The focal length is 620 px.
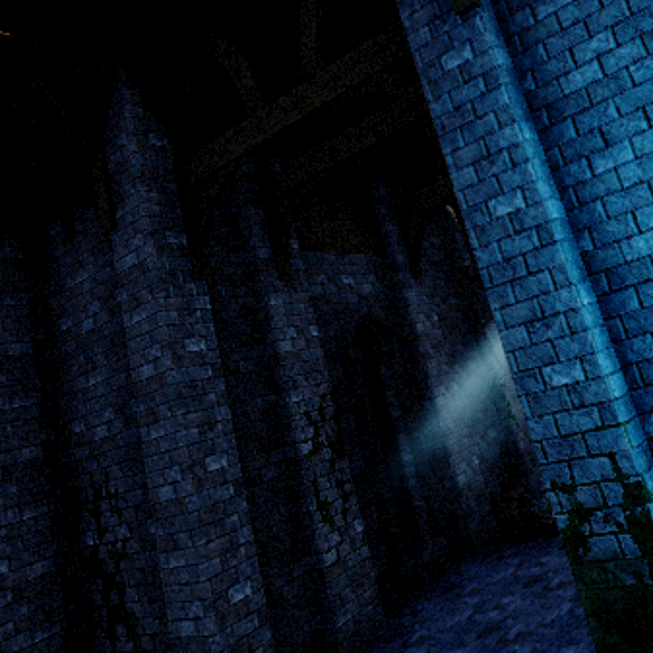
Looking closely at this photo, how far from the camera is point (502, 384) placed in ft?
48.2

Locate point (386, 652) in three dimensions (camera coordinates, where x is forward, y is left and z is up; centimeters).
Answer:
(908, -89, -416)

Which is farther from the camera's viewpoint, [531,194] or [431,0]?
[431,0]

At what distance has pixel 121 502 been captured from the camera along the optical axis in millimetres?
9494

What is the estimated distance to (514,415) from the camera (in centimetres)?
1470

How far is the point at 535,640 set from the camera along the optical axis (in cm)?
784

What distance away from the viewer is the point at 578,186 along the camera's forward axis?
498 centimetres

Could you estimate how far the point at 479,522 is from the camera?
40.7ft

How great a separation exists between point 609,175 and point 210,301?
6.10 meters

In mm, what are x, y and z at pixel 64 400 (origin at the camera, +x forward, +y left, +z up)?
(10385, 3855, -966)

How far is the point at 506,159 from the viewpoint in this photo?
5.09m

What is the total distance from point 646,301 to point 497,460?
32.7ft

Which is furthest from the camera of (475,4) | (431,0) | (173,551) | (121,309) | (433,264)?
(433,264)

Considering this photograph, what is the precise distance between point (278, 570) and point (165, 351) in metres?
3.31

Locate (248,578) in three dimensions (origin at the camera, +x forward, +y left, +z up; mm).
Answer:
(8401, 847, -2924)

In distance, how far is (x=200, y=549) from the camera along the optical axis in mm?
8014

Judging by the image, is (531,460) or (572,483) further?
(531,460)

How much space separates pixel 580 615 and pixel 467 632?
4.91 feet

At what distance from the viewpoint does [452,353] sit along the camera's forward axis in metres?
13.9

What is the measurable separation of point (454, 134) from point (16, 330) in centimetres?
791

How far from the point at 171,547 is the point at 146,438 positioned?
1307mm

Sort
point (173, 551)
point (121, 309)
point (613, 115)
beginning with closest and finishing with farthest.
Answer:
point (613, 115)
point (173, 551)
point (121, 309)

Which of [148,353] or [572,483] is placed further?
[148,353]
